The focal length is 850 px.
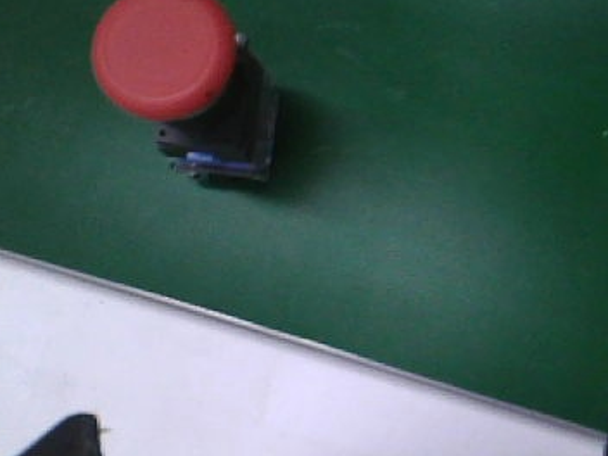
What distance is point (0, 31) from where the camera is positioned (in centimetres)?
31.6

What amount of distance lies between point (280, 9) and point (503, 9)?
77mm

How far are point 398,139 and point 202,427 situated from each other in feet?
0.476

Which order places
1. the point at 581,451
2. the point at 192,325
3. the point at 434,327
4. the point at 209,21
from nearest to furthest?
the point at 209,21
the point at 434,327
the point at 581,451
the point at 192,325

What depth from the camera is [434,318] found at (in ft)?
0.884

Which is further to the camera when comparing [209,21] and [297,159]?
[297,159]

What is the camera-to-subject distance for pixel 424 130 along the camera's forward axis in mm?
283

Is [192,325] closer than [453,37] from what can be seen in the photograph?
No

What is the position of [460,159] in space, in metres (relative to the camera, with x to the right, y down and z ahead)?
(0.052, -0.023, 0.279)

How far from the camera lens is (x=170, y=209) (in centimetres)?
29.2

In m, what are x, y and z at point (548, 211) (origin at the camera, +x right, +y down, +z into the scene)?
(0.079, -0.005, 0.270)

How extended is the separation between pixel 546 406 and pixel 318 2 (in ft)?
0.511

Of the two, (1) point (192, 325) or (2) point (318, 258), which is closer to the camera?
(2) point (318, 258)

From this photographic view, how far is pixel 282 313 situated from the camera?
0.910 ft

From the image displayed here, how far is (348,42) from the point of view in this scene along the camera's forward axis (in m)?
0.293

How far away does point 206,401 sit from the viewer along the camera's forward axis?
34.7cm

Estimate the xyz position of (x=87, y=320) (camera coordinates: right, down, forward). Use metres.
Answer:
(-0.090, 0.039, 0.362)

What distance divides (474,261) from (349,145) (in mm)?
57

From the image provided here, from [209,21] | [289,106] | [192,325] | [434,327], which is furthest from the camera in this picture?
[192,325]

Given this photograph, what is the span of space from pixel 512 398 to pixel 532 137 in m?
0.085

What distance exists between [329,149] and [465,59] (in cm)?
5.5

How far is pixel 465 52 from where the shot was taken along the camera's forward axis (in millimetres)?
286

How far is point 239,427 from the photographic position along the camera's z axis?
1.123ft
